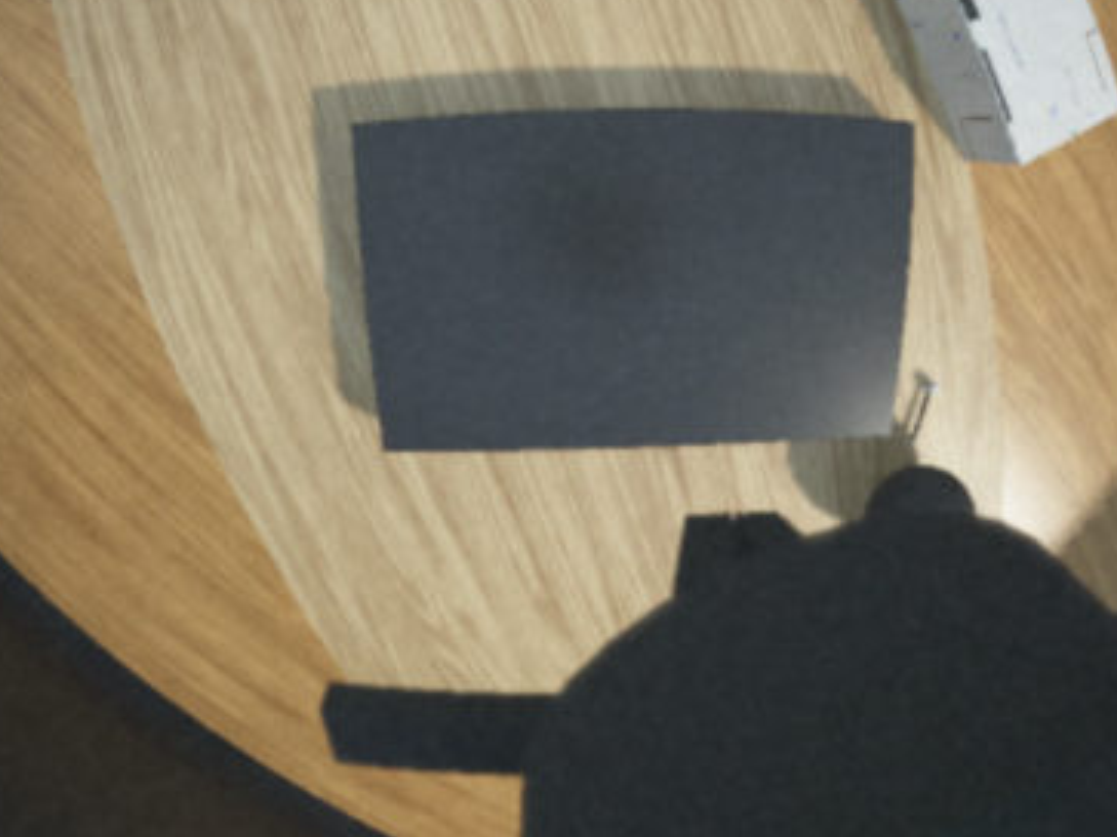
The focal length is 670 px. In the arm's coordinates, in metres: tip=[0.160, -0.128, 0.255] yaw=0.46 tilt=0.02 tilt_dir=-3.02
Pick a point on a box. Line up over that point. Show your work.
Box: pixel (632, 278)
Going straight down, the gripper lands at: (631, 307)
Error right in the image ≈ 0.000 m
Error up in the image ≈ 0.013 m
Image right, in the arm's axes = (cos(yaw), sin(yaw)) = (cos(0.46), sin(0.46)) = (0.896, 0.444)
Image up, in the arm's axes = (-sin(yaw), cos(yaw)) = (-0.444, 0.896)
Move = error right · image right + error up · image up = 0.000 · (0.896, 0.444) + 0.013 · (-0.444, 0.896) = (-0.006, 0.012) m
Goal = tip + move = (0.160, -0.128) + (-0.006, 0.012) = (0.154, -0.116) m
Length of the move = √((-0.006)² + 0.012²) = 0.013 m
Lined up already (within 0.02 m)? 0.013 < 0.02, so yes
